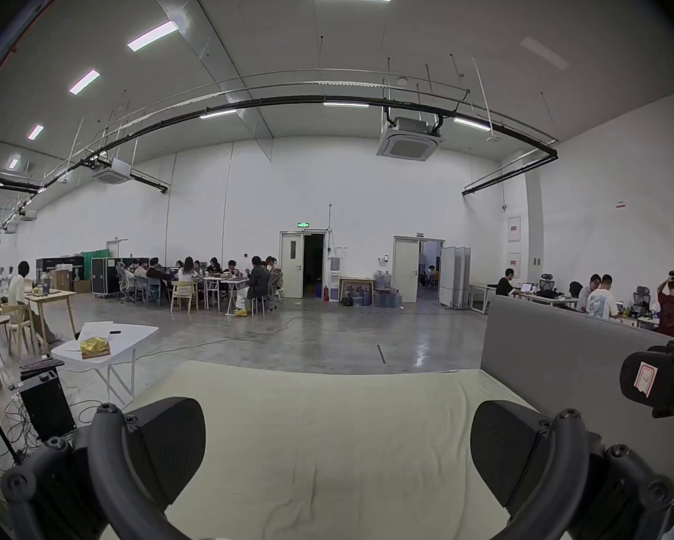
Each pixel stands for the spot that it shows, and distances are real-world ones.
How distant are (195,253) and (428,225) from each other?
7.827 metres

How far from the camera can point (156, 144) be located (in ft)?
19.715

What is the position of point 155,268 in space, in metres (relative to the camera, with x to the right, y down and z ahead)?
(-4.418, -0.116, 4.699)

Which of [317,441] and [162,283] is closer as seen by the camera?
[317,441]

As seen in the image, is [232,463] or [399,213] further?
[399,213]

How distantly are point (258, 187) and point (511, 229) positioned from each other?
8.634 m

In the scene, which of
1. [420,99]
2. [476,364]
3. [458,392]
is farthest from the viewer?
[420,99]

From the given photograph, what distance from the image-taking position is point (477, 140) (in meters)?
6.032

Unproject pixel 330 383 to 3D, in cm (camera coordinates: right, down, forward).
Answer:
(-3.9, 62.2, 120.5)

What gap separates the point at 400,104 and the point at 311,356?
12.931 ft

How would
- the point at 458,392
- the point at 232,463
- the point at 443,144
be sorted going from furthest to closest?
the point at 443,144 → the point at 458,392 → the point at 232,463

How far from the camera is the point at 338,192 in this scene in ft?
23.779

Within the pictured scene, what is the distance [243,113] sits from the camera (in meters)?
4.672

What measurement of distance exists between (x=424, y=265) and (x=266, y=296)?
5378 millimetres

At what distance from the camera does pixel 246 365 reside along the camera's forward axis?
2.355 meters

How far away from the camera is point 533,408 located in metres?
0.762

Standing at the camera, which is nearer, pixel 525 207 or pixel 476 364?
pixel 476 364

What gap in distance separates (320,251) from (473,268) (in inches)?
206.12

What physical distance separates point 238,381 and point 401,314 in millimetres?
5004

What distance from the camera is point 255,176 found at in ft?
23.470

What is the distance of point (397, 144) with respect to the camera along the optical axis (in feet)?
12.392

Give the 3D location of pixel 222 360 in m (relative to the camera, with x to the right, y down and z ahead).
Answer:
(-1.347, 1.037, 2.422)

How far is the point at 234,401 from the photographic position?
936 mm
